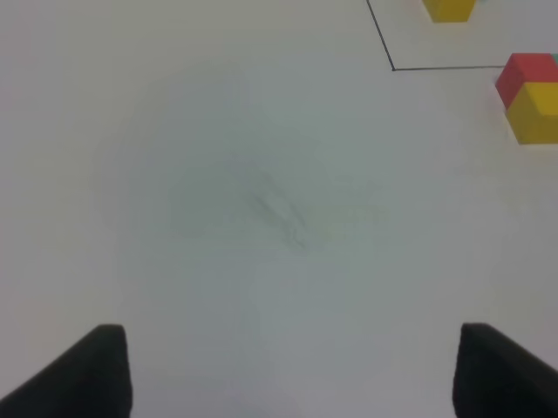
Measured sideways from the fingers, the position of the red cube near (527, 71) is 0.197 m to the right.
From the wrist cam's viewpoint, getting the tool on the red cube near (527, 71) means going up.
Along where the gripper points, the separation between its tips and the red cube near (527, 71) is 0.342 m.
